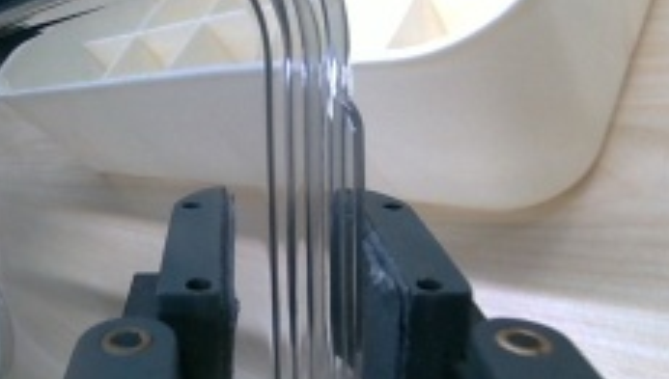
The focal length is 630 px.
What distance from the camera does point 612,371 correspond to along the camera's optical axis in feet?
0.542

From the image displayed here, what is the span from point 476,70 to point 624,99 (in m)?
0.082

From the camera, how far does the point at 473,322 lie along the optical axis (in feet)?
0.259

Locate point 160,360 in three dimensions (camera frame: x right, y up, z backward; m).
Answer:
(-0.018, -0.018, -0.065)

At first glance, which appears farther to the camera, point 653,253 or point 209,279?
point 653,253

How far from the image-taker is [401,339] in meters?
0.078

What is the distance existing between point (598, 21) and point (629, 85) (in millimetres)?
42

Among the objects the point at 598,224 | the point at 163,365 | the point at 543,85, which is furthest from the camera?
the point at 598,224

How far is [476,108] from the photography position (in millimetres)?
167

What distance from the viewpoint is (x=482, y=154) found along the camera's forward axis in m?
0.183

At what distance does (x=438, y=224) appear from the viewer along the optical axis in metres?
0.217

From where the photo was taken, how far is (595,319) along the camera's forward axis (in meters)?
0.175

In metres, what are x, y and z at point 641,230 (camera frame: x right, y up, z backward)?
(0.081, -0.011, -0.185)

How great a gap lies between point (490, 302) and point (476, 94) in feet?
0.211

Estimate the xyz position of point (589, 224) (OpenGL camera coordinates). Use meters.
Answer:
(0.071, -0.010, -0.192)

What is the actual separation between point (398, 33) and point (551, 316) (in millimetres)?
98

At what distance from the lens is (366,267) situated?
0.091 meters

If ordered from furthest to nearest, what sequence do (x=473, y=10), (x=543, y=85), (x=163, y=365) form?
(x=473, y=10), (x=543, y=85), (x=163, y=365)

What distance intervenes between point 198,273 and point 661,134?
16.7cm

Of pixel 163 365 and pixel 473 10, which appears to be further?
pixel 473 10

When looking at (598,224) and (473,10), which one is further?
(473,10)

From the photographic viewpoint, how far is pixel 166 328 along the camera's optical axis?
70 mm
